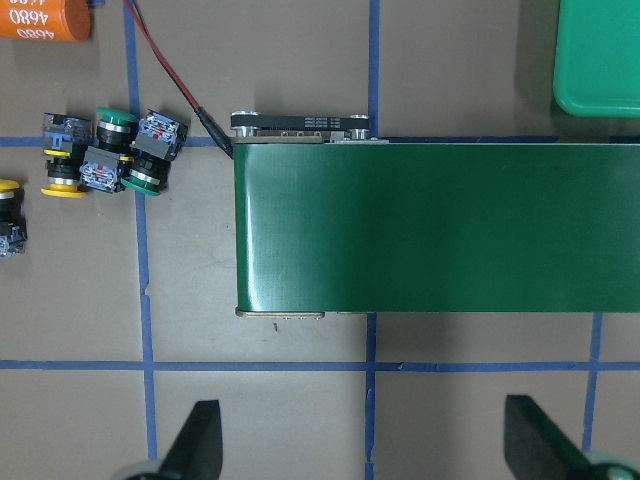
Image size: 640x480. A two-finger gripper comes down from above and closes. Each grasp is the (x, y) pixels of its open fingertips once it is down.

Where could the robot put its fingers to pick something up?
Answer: [[119, 105], [120, 196]]

